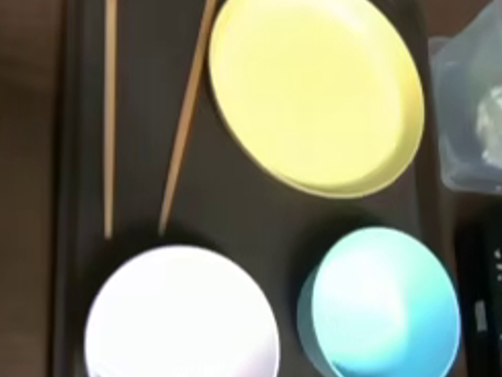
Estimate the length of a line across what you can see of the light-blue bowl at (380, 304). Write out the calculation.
Physical span ≈ 11.4 cm
Edge pixels: (318, 268), (449, 367)
Span in pixels = √((449 - 318)² + (367 - 268)²) = 164 px
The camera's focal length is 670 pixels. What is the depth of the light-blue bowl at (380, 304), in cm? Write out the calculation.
Depth = focal length · physical span / span in pixels = 670 · 11.4 / 164 = 46.6 cm
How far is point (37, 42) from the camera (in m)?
0.446
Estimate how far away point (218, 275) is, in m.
0.417
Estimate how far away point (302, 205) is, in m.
0.497
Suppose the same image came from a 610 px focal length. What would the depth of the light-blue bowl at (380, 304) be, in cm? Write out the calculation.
Depth = focal length · physical span / span in pixels = 610 · 11.4 / 164 = 42.4 cm
